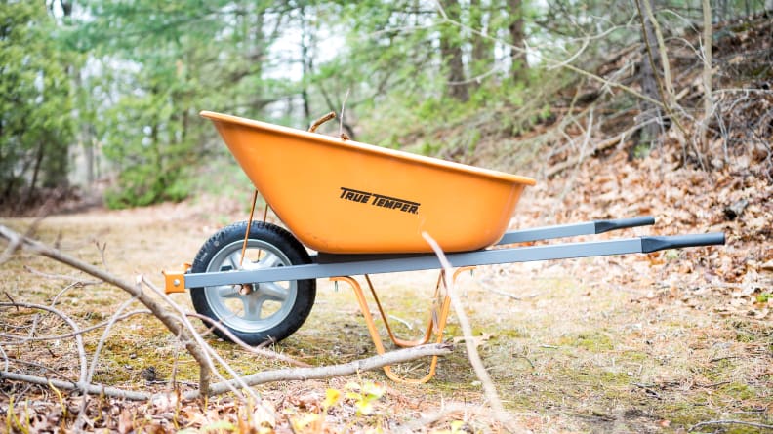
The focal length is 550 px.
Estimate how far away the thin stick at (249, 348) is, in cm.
162.7
